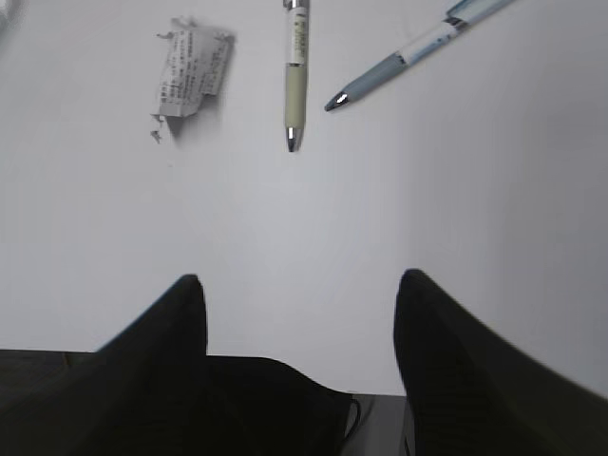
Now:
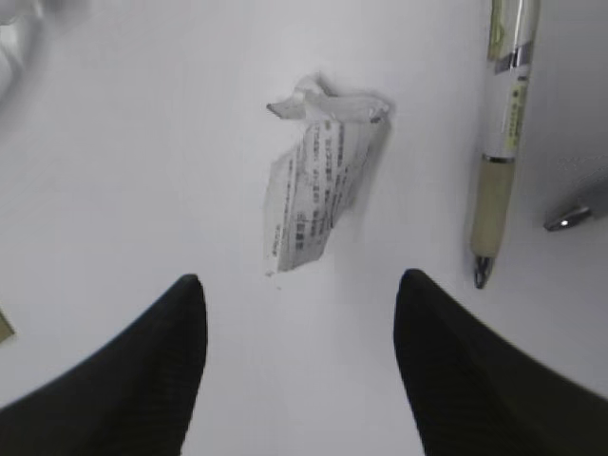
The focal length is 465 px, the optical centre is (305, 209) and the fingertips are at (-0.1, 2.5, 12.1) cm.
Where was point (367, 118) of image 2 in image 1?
[211, 35]
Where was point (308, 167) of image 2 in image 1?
[170, 56]
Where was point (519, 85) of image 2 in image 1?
[298, 18]
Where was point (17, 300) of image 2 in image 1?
out of view
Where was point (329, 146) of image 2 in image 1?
[182, 44]
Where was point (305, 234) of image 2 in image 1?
[167, 93]
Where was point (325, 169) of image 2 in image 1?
[180, 57]
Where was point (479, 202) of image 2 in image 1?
[285, 93]
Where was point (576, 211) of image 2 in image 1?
[340, 97]
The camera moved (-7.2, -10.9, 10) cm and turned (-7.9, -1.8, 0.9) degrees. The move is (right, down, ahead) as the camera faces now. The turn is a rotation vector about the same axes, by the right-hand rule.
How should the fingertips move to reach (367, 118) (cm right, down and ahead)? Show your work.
Match in image 1: (211, 35)
Lens distortion: small
Without the rotation = (211, 35) rotated by (7.9, 1.8, -0.9) degrees = (217, -40)
Parallax in y = -40 − 118 = -158 px
Pixels from centre = -40 − 209 = -249 px
Depth = (focal length × move down − pixels from centre × move ahead) / parallax = (465 × (-10.9) − (-249) × 10) / (-158) = (-5068.5 − (-2490)) / (-158) = -2578.5 / (-158) = 16.3 cm
Right of the camera = (x − centre x) × depth / focal length = (367 − 305) × 16.3 / 465 = 2.2 cm
Down from the camera = (y − centre y) × depth / focal length = (118 − 209) × 16.3 / 465 = -3.2 cm
From the fingertips = (right, down, depth) − fingertips = (2.2, -3.2, 16.3) − (-0.1, 2.5, 12.1) = (2.3, -5.7, 4.2) cm
Would the fingertips close on that exact spot? no
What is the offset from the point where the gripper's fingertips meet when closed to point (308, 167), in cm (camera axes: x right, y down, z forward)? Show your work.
Match in image 1: (170, 56)
Lens distortion: small
Without the rotation = (170, 56) rotated by (7.9, 1.8, -0.9) degrees = (175, -15)
Parallax in y = -15 − 167 = -182 px
Pixels from centre = -15 − 209 = -224 px
Depth = (focal length × move down − pixels from centre × move ahead) / parallax = (465 × (-10.9) − (-224) × 10) / (-182) = (-5068.5 − (-2240)) / (-182) = -2828.5 / (-182) = 15.5 cm
Right of the camera = (x − centre x) × depth / focal length = (308 − 305) × 15.5 / 465 = 0.1 cm
Down from the camera = (y − centre y) × depth / focal length = (167 − 209) × 15.5 / 465 = -1.4 cm
From the fingertips = (right, down, depth) − fingertips = (0.1, -1.4, 15.5) − (-0.1, 2.5, 12.1) = (0.2, -3.9, 3.4) cm
Would the fingertips close on that exact spot? no
